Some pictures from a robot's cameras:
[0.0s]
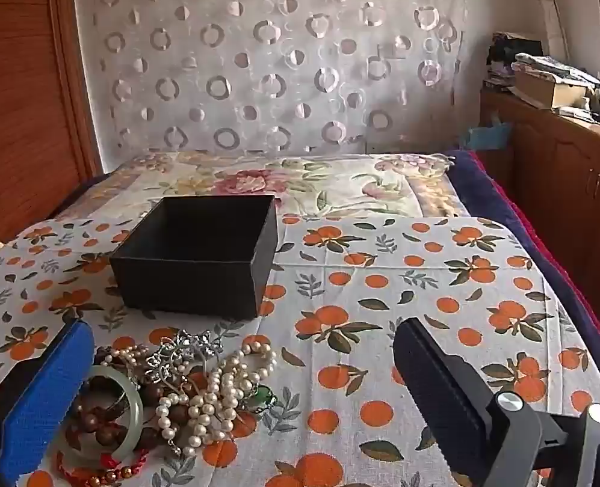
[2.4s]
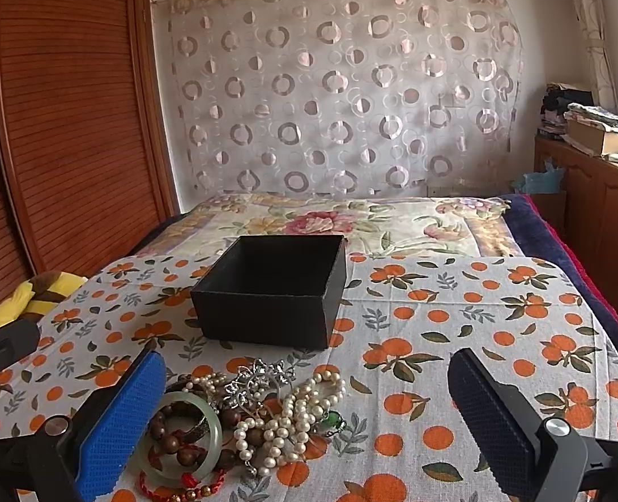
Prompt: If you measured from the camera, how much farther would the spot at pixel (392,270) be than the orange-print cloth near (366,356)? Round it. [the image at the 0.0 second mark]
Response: About 9 centimeters.

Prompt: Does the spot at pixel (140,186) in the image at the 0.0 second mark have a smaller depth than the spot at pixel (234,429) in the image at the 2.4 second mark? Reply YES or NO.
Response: NO.

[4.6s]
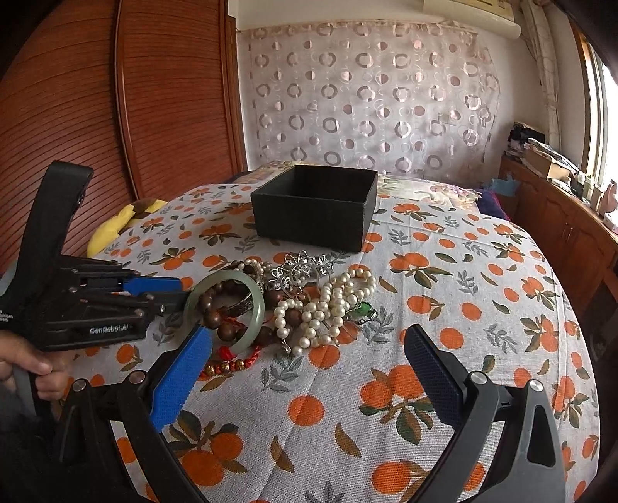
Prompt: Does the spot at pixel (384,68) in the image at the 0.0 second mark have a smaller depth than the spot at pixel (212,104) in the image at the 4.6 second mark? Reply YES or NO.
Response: NO.

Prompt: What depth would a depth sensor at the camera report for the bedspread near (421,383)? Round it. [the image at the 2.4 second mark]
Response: About 25 centimeters.

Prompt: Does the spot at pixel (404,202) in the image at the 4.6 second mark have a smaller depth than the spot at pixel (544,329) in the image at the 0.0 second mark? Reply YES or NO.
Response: NO.

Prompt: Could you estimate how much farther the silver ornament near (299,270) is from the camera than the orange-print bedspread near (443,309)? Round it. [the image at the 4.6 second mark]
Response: About 4 centimeters.

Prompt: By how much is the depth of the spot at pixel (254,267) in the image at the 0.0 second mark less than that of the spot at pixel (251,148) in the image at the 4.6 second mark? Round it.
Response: 192 centimeters.

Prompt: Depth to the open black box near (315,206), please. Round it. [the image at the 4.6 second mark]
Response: About 23 centimeters.

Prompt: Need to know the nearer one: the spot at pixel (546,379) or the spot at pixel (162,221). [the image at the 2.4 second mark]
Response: The spot at pixel (546,379).

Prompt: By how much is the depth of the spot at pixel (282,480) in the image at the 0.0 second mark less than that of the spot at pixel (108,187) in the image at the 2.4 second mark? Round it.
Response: 92 centimeters.

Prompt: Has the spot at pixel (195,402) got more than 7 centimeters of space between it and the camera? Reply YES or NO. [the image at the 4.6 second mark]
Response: YES.

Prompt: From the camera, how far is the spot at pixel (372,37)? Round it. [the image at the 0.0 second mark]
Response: About 185 centimeters.

